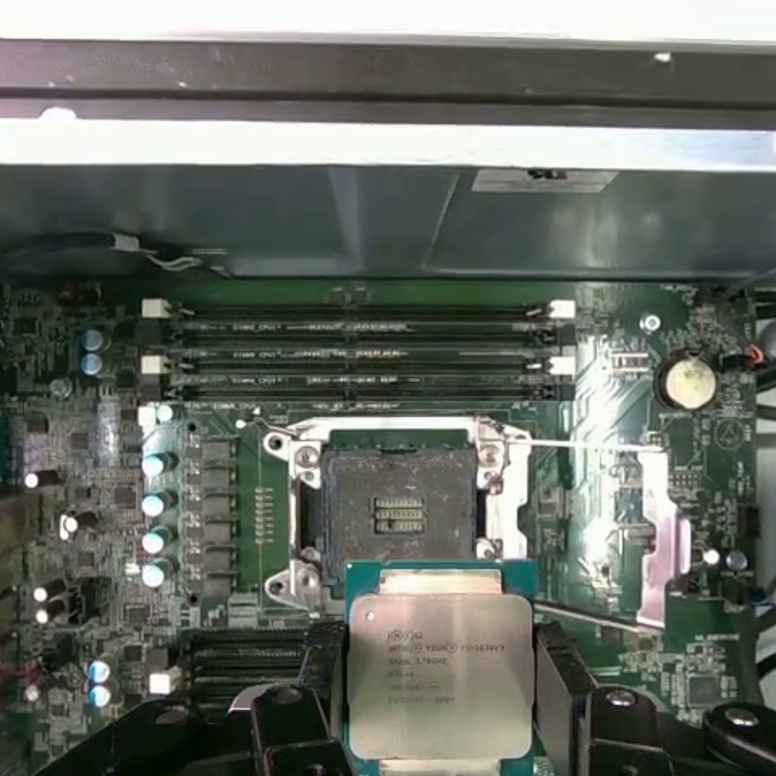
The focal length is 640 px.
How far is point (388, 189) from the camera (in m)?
0.145
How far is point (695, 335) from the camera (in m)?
0.254
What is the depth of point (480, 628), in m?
0.147
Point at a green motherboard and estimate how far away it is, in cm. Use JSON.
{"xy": [80, 437], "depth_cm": 24.3}
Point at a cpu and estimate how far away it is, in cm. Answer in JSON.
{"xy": [430, 665], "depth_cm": 14.7}
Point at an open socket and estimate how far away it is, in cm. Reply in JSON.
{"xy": [396, 510], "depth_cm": 24.6}
